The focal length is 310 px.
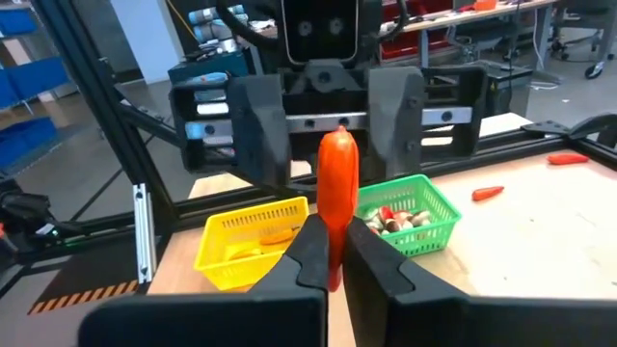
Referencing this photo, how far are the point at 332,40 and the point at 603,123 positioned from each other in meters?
0.595

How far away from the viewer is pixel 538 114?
2443 mm

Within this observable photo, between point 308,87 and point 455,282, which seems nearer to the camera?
point 308,87

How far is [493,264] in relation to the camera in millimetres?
372

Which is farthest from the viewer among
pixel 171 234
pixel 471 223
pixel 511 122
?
pixel 511 122

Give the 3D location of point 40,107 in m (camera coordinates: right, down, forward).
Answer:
(-3.571, -0.898, 4.092)

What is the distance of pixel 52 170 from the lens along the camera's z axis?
3.296 metres

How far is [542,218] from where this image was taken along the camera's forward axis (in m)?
0.421

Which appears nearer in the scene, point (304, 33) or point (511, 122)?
point (304, 33)

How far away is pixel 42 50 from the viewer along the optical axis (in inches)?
147.20

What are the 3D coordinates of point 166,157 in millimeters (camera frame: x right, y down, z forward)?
(-1426, -177, 3086)

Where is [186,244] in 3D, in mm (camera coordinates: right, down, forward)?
(-206, 114, 519)

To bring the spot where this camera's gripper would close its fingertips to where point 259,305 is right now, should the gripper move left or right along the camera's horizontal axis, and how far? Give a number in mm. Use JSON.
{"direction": "left", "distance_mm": 16}

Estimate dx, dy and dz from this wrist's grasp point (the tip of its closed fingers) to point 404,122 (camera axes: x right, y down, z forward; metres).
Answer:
(0.038, -0.045, 0.051)

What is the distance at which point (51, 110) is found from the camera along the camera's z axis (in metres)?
4.123

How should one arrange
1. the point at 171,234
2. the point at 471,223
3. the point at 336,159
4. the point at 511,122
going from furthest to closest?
1. the point at 511,122
2. the point at 171,234
3. the point at 471,223
4. the point at 336,159

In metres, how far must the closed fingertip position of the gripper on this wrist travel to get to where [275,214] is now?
0.377

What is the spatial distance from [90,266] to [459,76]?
7.386 feet

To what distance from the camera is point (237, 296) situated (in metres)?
0.036

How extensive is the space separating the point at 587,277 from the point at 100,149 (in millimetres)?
4284

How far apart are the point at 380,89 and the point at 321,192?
8.2 cm

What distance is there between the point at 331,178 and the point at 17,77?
431.2cm

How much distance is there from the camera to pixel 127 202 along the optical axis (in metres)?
2.440

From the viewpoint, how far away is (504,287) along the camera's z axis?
344 millimetres

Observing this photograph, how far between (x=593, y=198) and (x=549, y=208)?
65mm

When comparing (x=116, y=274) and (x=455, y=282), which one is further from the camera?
(x=116, y=274)

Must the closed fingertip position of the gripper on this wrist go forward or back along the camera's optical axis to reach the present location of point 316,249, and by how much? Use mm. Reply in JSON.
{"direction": "back", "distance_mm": 30}
